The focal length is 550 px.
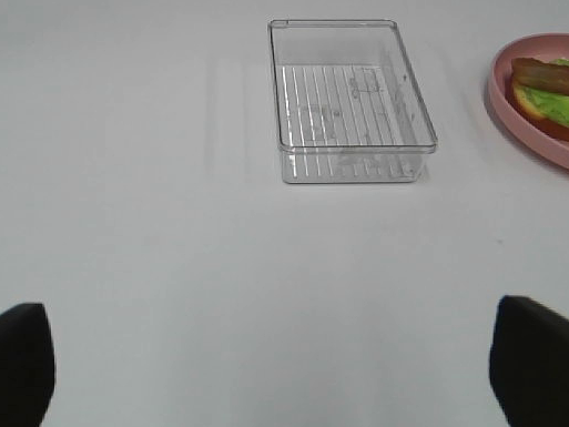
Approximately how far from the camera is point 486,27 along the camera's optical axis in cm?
64.7

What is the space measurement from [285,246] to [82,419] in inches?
7.34

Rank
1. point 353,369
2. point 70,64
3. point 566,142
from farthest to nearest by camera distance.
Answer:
point 70,64 > point 566,142 > point 353,369

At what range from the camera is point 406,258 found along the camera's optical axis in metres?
0.436

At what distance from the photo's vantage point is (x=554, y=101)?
0.527 meters

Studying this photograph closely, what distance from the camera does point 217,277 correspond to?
1.362ft

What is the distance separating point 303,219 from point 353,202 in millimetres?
48

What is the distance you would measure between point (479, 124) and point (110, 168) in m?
0.353

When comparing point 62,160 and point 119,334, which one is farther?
point 62,160

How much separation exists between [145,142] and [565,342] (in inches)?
17.62

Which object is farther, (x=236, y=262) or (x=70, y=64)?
(x=70, y=64)

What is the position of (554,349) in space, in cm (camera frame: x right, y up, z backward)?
(4.8, -2.4, -10.1)

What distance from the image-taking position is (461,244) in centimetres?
44.8

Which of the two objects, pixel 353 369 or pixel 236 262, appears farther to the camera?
pixel 236 262

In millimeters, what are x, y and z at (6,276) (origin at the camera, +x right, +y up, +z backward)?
(-206, -47, -406)

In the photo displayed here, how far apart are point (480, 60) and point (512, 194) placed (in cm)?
19.5

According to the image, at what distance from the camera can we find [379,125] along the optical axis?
0.532m

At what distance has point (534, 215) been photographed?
18.56 inches

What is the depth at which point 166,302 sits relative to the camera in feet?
1.312

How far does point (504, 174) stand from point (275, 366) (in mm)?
276

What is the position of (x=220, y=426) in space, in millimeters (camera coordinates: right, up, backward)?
(-40, -133, -348)

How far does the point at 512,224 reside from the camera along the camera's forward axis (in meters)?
0.464

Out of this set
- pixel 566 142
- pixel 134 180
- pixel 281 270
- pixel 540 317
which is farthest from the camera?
pixel 566 142
